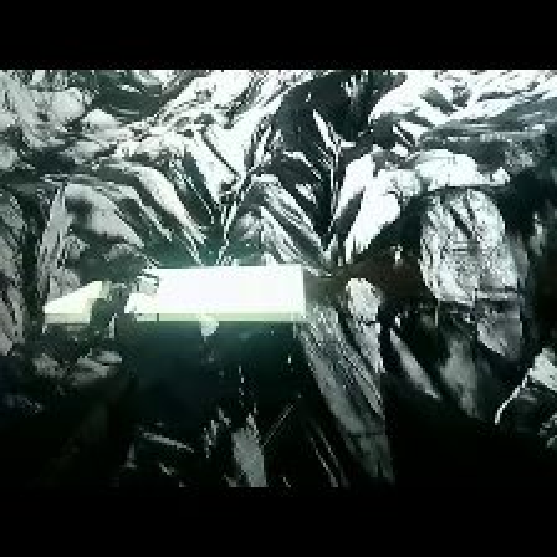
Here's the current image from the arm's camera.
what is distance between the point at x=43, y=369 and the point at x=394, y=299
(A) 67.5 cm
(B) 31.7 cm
(B) 31.7 cm
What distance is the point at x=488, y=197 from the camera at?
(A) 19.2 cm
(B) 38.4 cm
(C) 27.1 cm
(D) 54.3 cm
(B) 38.4 cm
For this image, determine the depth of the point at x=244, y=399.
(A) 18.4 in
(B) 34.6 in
(A) 18.4 in
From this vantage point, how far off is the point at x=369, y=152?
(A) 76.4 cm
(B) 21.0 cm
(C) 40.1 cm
(C) 40.1 cm
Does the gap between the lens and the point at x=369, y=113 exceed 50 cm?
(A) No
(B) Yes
(A) No
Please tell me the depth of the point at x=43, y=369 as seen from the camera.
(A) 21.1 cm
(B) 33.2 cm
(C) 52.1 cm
(C) 52.1 cm
